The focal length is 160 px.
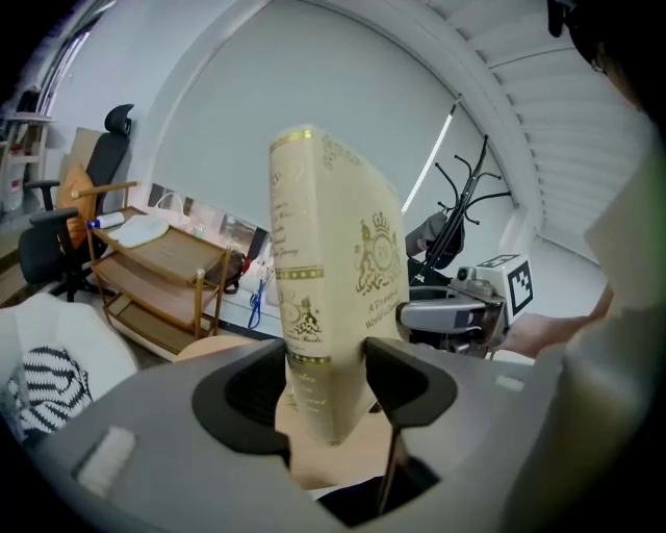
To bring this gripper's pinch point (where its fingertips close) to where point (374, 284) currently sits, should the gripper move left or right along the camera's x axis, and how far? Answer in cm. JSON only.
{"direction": "right", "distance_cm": 2.5}

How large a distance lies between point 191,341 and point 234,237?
3.491 feet

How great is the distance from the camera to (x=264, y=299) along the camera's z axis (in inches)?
36.20

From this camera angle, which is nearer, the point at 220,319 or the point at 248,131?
the point at 248,131

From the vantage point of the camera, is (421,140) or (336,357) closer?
(336,357)

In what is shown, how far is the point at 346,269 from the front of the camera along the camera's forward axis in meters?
0.090

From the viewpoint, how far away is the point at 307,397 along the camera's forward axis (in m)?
0.080

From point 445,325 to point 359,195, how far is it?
0.480ft

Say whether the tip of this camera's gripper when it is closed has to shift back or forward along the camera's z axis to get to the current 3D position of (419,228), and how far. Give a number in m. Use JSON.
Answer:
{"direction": "forward", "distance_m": 0.595}

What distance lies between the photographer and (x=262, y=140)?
2.422ft

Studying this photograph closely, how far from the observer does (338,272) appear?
0.279 feet

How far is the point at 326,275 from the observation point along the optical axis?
0.078 m

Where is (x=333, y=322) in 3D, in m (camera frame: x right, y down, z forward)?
(0.003, 0.032, 0.080)

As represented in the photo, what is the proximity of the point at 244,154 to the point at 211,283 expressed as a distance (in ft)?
2.479

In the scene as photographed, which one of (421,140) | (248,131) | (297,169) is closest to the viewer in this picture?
(297,169)

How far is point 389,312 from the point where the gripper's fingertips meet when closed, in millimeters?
45

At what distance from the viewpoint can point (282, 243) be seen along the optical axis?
79 mm

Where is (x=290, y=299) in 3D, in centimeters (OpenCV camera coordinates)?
(-1.9, 1.9, 7.9)

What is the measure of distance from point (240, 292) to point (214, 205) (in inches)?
22.37

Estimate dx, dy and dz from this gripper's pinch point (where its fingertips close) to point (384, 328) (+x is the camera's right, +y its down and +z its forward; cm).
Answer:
(3.6, -0.2, 0.3)

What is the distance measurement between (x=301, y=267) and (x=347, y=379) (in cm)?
7.6

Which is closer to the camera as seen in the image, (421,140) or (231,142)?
(231,142)

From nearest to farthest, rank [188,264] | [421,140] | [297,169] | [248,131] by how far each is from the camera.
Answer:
[297,169] < [188,264] < [248,131] < [421,140]

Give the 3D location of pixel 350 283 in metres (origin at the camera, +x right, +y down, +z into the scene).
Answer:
(0.013, 0.012, 0.092)

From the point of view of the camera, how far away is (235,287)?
85.8 cm

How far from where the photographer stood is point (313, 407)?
0.259ft

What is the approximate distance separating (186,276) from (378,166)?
1.158 meters
